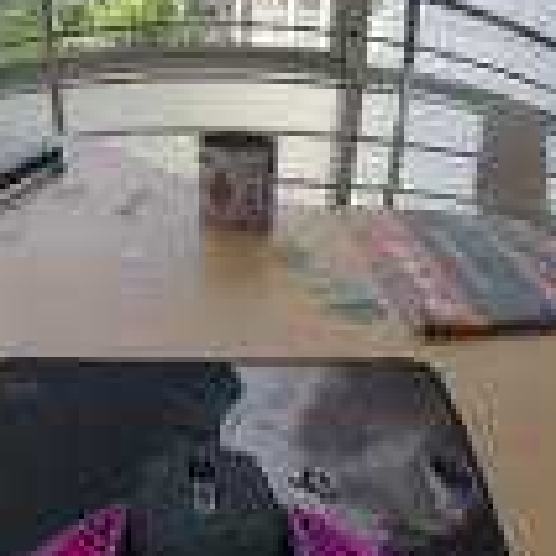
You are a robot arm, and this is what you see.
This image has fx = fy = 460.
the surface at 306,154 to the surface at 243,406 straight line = 66 inches
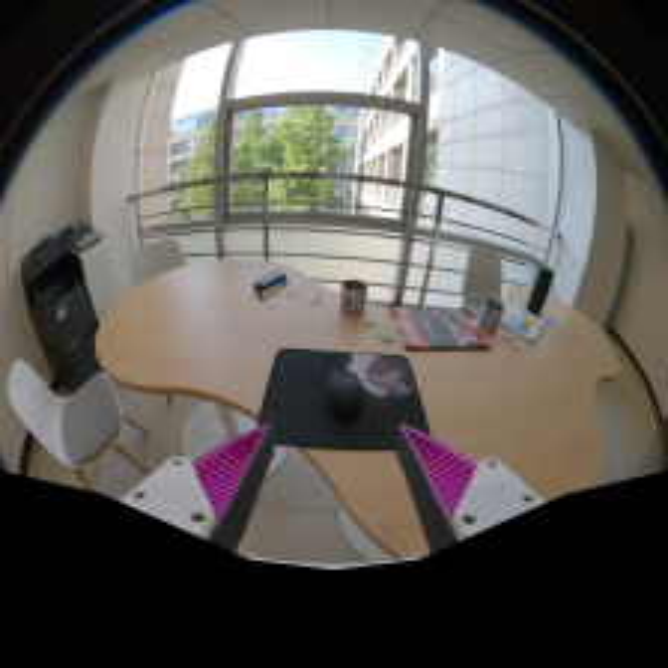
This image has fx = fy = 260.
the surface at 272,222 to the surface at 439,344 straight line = 67 inches
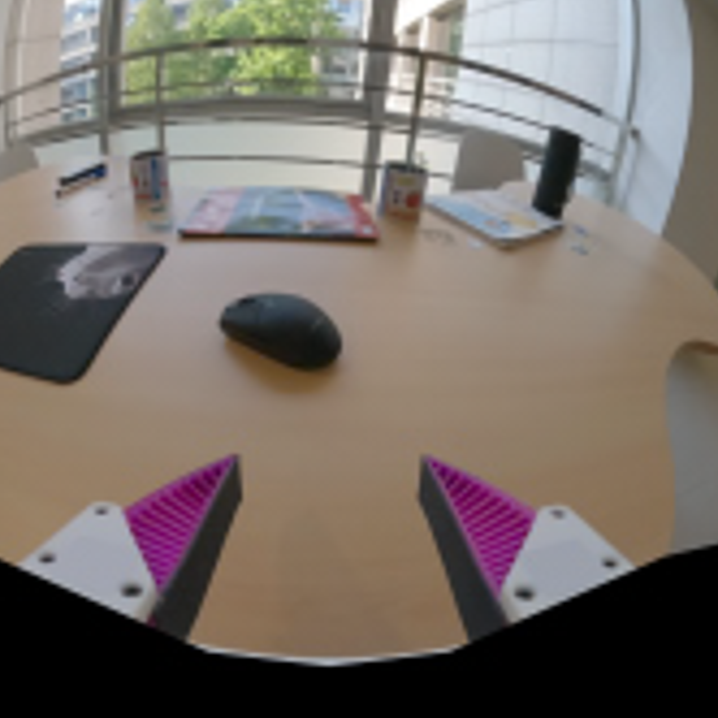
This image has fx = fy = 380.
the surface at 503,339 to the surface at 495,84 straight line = 73 inches
